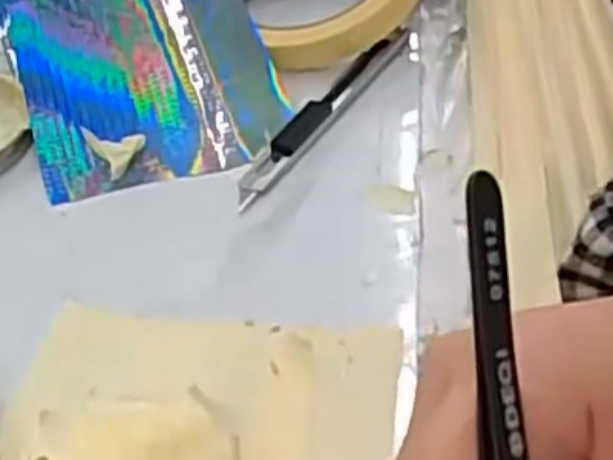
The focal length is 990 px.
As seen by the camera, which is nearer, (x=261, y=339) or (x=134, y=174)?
(x=261, y=339)

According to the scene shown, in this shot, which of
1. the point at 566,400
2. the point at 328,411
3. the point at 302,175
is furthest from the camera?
the point at 302,175

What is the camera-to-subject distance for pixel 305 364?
0.297 m

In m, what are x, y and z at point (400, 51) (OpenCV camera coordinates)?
(0.040, -0.077, 0.432)

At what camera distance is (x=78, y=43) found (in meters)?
0.403

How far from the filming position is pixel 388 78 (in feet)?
1.375

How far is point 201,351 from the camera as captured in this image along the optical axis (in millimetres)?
305

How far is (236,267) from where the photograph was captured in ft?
1.100

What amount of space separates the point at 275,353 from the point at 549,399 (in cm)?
12.9

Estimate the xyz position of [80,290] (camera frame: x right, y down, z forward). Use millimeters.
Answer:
(-76, 21, 329)

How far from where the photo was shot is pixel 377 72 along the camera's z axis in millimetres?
420

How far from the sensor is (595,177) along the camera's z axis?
0.361 m

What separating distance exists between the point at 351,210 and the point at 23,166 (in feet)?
0.426

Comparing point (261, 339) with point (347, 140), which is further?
point (347, 140)

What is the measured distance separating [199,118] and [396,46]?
9.8 cm

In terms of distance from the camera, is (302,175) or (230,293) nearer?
(230,293)

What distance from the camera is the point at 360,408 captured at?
0.285 m

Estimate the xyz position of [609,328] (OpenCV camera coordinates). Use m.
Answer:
(0.054, 0.018, 0.191)

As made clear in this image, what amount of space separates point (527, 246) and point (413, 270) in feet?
0.120

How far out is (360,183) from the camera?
36.6 centimetres

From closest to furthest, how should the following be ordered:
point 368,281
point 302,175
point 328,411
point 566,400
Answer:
point 566,400
point 328,411
point 368,281
point 302,175

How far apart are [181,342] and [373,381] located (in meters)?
0.060

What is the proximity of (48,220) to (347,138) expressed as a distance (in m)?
0.117
